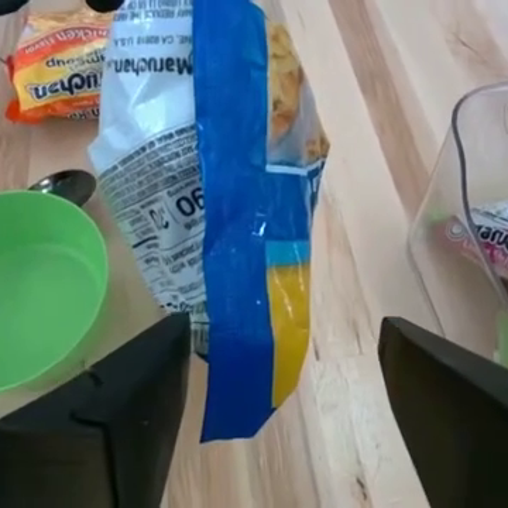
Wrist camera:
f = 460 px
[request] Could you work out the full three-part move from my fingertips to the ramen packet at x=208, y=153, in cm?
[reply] 1.8 cm to the left, 4.1 cm up and 0.5 cm forward in the gripper frame.
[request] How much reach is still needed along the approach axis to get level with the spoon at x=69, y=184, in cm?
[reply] Something like 20.1 cm.
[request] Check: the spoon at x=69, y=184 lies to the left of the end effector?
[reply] Yes.
